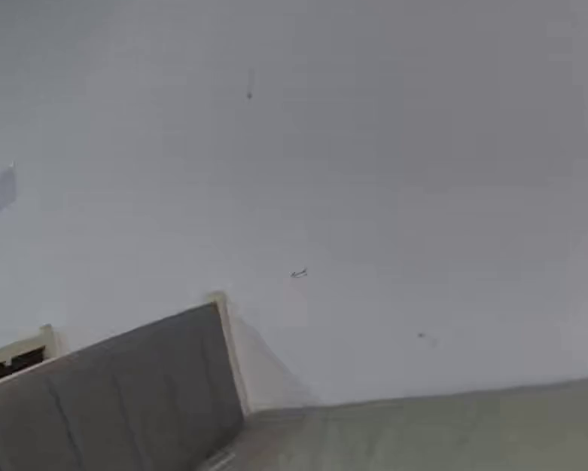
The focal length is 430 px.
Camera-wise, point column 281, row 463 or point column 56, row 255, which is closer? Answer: Point column 281, row 463, I think.
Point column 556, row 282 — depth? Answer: Somewhere near 0.966 meters.
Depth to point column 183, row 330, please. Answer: The camera is 1.084 meters from point column 183, row 330.
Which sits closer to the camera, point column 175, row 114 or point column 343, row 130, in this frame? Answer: Point column 343, row 130 is in front.
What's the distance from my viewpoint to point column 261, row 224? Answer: Maybe 1.272 meters.
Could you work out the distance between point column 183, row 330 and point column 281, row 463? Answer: About 0.417 meters, straight-line.
